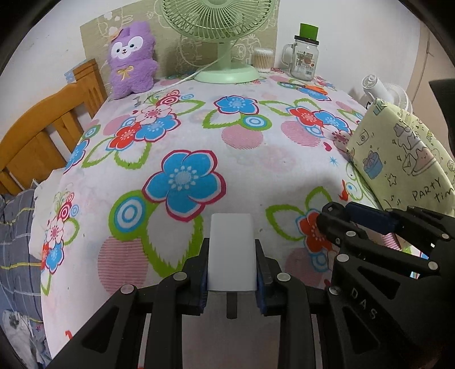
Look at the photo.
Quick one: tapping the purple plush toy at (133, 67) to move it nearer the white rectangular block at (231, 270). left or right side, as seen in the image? left
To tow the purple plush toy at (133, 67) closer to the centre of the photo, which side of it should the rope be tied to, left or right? right
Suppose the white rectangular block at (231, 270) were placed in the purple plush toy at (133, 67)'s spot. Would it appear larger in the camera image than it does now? no
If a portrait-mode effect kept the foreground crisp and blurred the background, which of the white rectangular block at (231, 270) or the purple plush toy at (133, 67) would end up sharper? the white rectangular block
